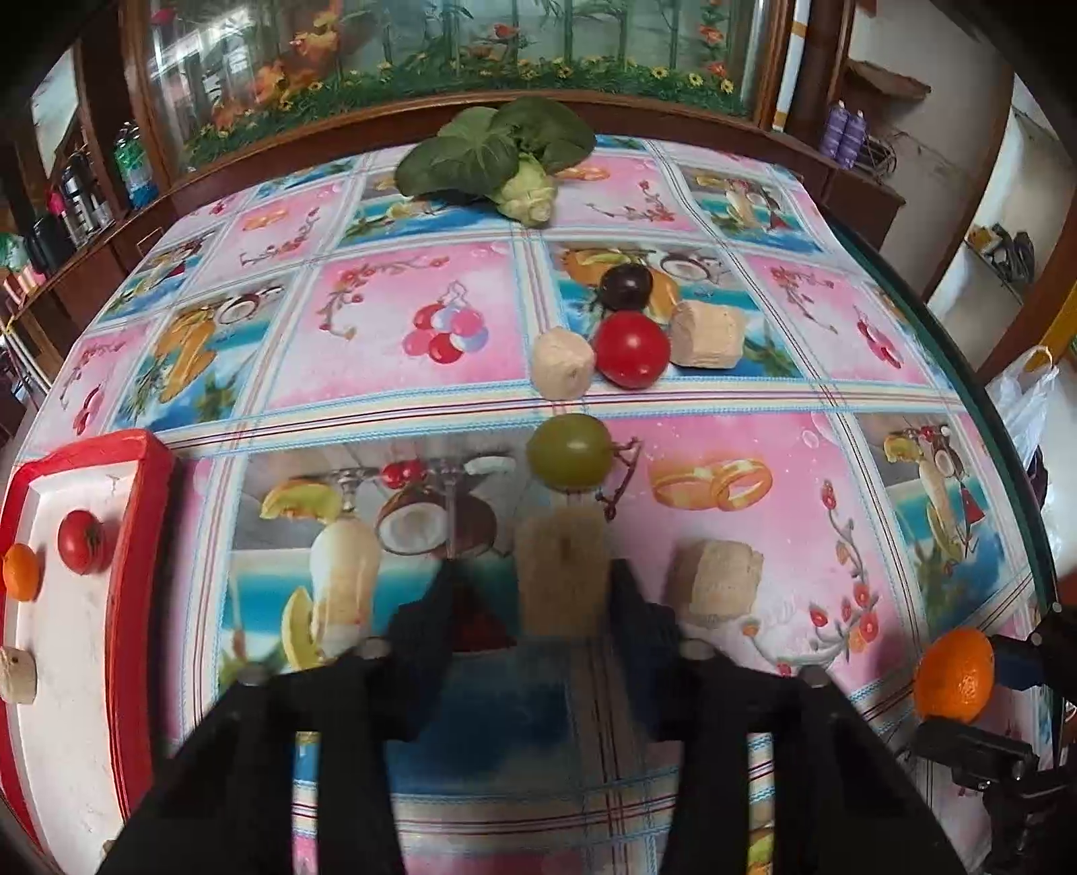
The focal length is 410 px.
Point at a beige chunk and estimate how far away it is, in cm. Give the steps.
Position in the image: (559, 579)
Endpoints: (518, 576), (609, 568)
Size in pixels = √((609 − 518)² + (576 − 568)²) = 91 px
Real size ≈ 2.5 cm
Depth = focal length × real size ÷ size in pixels = 410 × 2.5 ÷ 91 = 11.3 cm
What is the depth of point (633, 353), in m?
0.147
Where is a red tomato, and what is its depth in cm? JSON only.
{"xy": [631, 349], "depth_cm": 14.7}
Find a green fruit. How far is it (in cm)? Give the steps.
Position in the image: (570, 449)
Endpoints: (527, 452), (613, 452)
Size in pixels = 613 − 527 = 86 px
Real size ≈ 2.7 cm
Depth = focal length × real size ÷ size in pixels = 410 × 2.7 ÷ 86 = 12.9 cm
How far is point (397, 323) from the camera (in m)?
0.189
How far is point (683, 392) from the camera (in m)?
0.168
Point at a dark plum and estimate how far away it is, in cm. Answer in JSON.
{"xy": [624, 287], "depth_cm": 17.8}
